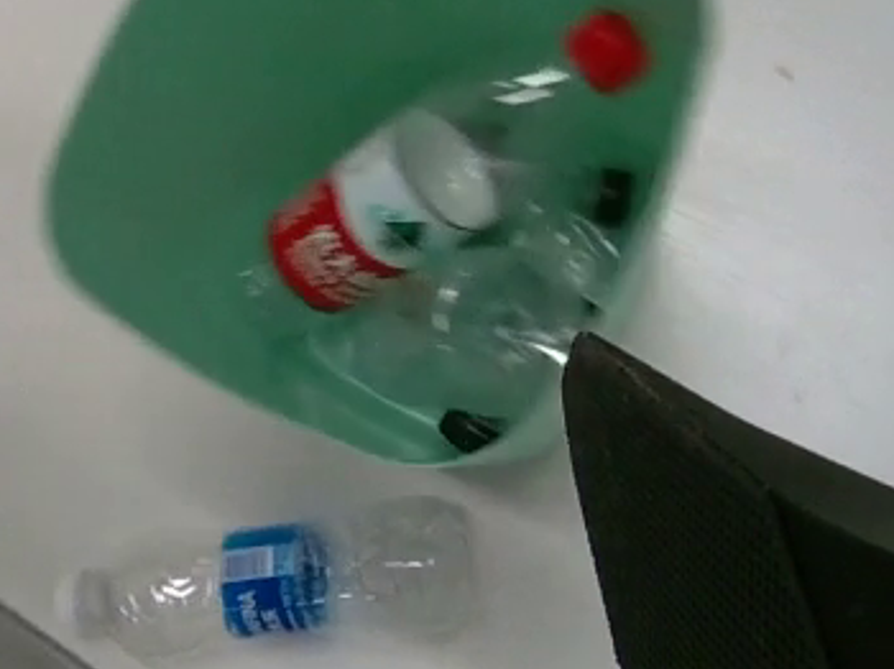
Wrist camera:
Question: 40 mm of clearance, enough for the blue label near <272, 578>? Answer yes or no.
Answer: No

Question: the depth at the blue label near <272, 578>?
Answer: Around 50.5 cm

